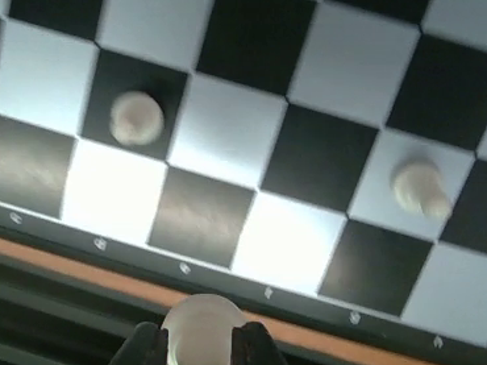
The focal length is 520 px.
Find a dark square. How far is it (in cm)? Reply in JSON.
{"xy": [256, 33], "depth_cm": 15.9}
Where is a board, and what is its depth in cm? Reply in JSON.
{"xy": [332, 20], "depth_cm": 15.6}
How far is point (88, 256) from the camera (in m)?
0.19
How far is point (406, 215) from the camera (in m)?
0.17
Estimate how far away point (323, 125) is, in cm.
16.6
